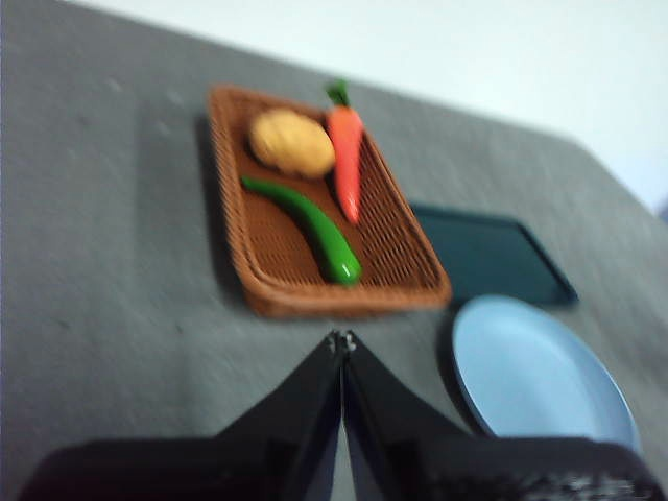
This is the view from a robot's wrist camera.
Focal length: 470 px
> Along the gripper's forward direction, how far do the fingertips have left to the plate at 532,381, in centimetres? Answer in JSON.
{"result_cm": 28.4}
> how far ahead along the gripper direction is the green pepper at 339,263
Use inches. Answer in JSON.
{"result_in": 10.4}
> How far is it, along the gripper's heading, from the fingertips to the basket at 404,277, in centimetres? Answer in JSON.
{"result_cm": 29.4}
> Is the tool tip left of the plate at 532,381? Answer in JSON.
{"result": true}
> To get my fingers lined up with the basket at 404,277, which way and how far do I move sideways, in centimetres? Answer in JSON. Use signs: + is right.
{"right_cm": 5.9}
